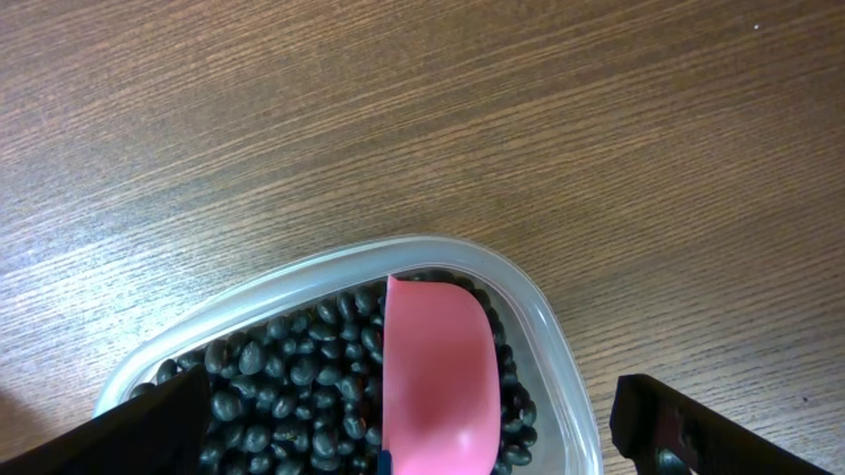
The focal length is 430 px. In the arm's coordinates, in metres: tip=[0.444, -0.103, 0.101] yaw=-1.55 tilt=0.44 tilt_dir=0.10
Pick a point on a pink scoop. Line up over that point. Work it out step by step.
Pink scoop: pixel (441, 416)
Where the gripper would land: (422, 353)
Offset right in the image ~ 0.007 m
Offset up in the image ~ -0.018 m
Image right, in the arm's axes = (cos(yaw), sin(yaw)) = (cos(-1.55), sin(-1.55)) = (0.021, -1.000)
Image up, in the arm's axes = (-sin(yaw), cos(yaw)) = (1.000, 0.021)
Move = offset right * image right + offset up * image up = 0.007 * (0.021, -1.000) + (-0.018) * (1.000, 0.021) = (-0.018, -0.007) m
New position = tip + move = (0.444, -0.103) + (-0.018, -0.007) = (0.426, -0.110) m
Distance to move = sqrt((-0.018)**2 + (-0.007)**2) = 0.019 m
Lined up before the move (within 0.02 m)? 0.019 < 0.02, so yes
